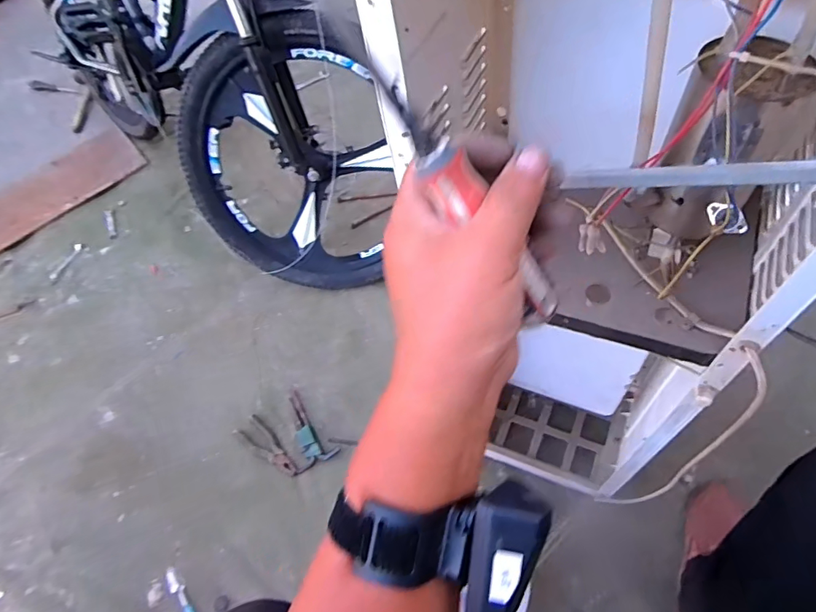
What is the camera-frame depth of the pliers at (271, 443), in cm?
98.7
